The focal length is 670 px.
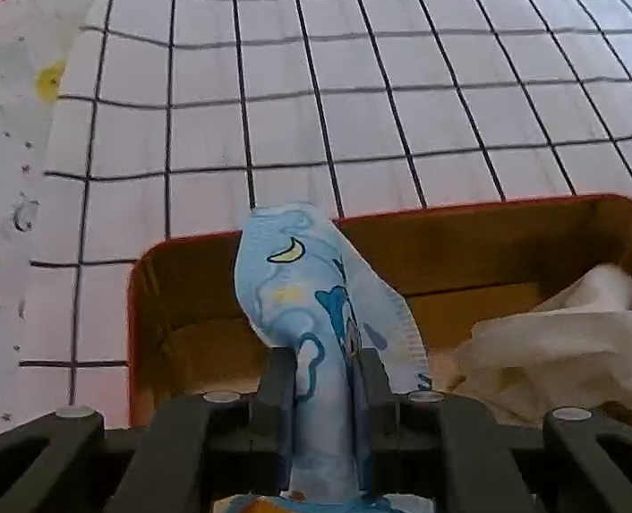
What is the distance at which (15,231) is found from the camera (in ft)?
0.938

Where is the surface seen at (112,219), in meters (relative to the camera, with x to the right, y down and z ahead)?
(-0.090, -0.015, 0.288)

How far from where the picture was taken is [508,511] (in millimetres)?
72

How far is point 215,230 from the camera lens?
0.289 metres

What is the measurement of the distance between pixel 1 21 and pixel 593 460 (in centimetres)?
42.3

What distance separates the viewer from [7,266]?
10.79 inches

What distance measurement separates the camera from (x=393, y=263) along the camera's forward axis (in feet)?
0.778

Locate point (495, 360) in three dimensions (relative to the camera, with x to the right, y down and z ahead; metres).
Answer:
(0.051, 0.030, 0.187)

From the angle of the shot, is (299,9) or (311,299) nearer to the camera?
(311,299)

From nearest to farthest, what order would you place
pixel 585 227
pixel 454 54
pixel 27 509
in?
pixel 27 509
pixel 585 227
pixel 454 54

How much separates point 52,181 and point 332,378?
8.21 inches

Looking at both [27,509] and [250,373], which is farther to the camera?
[250,373]

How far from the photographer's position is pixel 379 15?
0.383 meters

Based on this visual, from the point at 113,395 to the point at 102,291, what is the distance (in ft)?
0.156

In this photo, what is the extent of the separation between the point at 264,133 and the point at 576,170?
6.15 inches

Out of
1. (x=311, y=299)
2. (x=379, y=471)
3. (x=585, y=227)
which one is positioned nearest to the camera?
(x=379, y=471)

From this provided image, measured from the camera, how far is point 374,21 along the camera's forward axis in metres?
0.380

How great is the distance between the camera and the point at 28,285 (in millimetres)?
266

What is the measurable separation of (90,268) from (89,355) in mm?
42

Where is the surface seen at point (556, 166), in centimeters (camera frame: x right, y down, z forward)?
(12.0, -4.4, 31.7)

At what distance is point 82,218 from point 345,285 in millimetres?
170

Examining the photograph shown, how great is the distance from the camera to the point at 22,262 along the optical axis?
10.87 inches

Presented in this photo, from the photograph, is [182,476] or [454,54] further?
[454,54]
